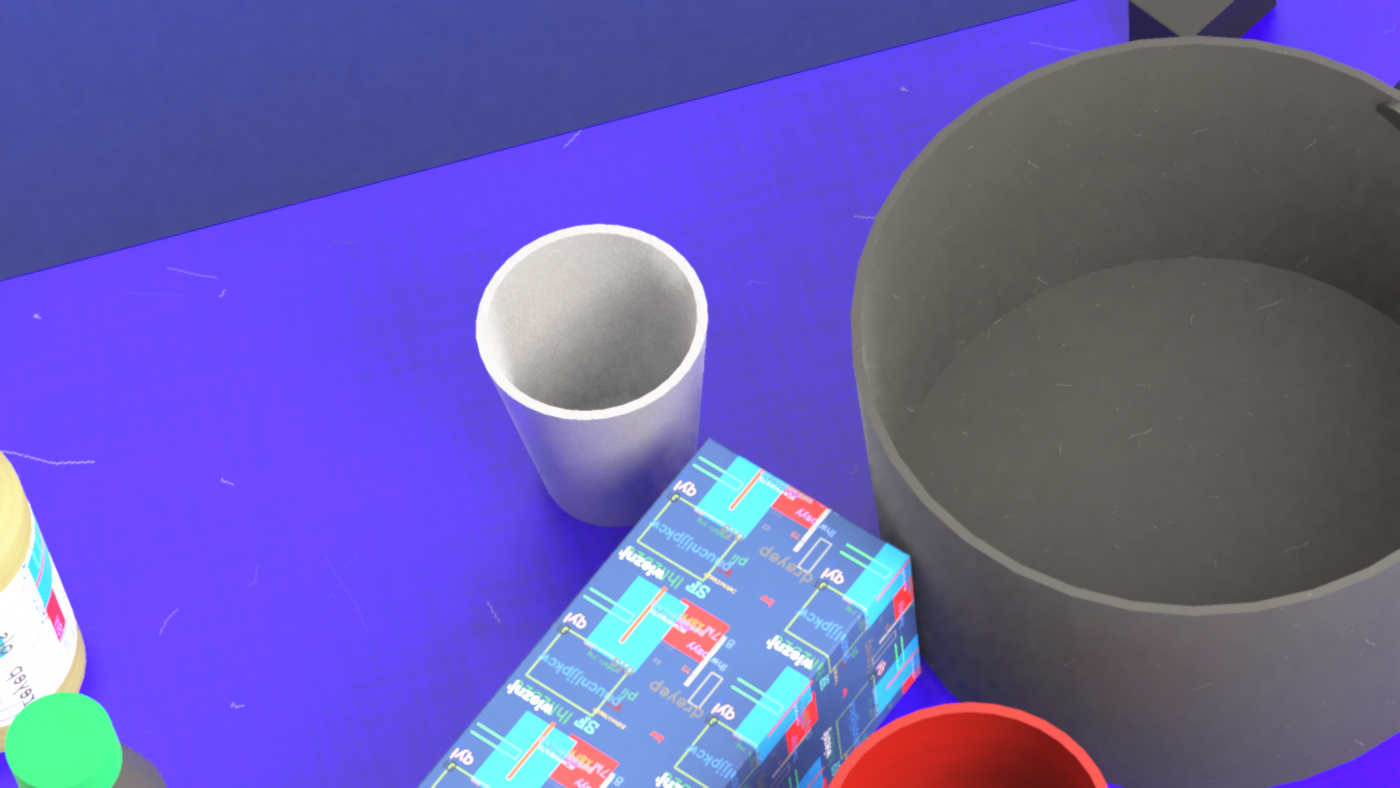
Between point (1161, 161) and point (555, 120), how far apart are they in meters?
0.641

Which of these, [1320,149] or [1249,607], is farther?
[1320,149]

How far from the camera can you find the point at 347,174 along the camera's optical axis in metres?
2.056

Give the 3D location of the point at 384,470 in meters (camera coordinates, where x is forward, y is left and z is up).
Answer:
(1.489, 0.100, -0.024)

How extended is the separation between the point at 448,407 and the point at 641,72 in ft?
1.875

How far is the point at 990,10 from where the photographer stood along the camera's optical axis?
2077 millimetres

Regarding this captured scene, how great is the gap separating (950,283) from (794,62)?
62.8 cm

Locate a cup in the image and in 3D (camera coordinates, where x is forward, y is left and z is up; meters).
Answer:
[599, 353], at (1.475, 0.032, 0.013)

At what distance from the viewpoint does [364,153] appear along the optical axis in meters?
2.047

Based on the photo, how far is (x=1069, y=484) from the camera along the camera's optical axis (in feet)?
4.790

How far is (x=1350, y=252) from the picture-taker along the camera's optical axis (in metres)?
1.470

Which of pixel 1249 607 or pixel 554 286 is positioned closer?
pixel 1249 607

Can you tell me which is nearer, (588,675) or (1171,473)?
(588,675)

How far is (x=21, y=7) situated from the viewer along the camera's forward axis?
1.907m

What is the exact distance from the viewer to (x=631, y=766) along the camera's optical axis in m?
1.343

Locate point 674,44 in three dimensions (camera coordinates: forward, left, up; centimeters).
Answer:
(203.9, 1.1, 15.2)

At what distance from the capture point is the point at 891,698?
1.422 metres

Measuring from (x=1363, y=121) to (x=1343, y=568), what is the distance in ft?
0.451
